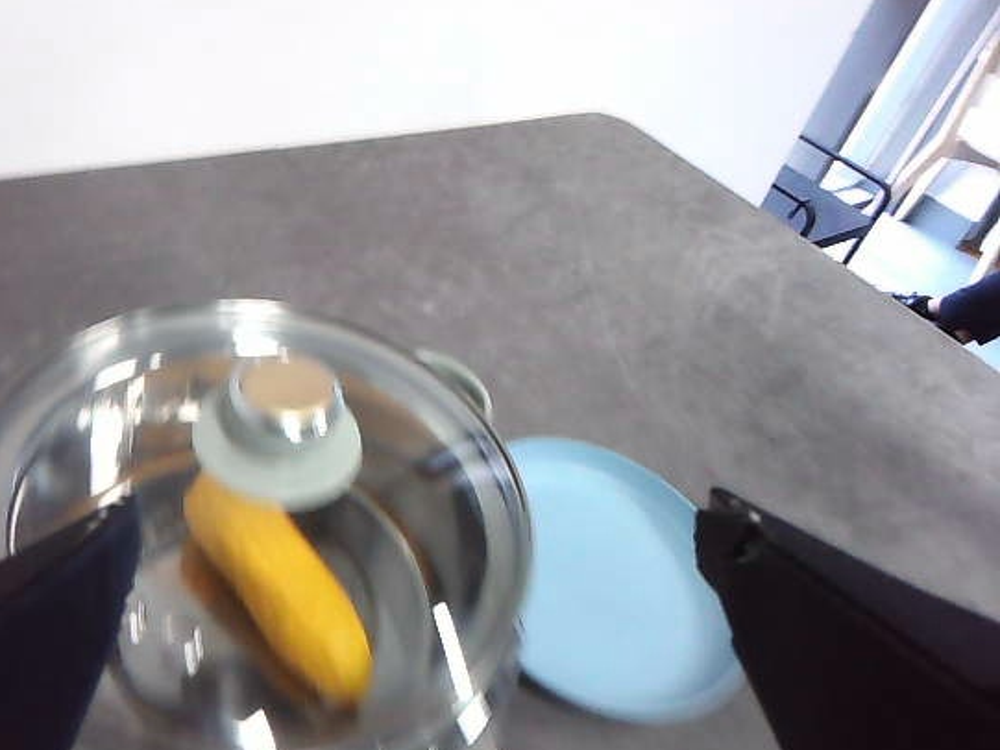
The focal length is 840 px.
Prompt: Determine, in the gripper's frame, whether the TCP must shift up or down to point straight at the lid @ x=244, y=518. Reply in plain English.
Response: Move the gripper down.

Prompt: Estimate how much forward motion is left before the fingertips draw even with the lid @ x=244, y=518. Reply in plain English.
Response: It's 24.1 cm.

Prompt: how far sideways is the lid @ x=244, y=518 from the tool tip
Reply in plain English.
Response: Roughly 8.7 cm to the left.

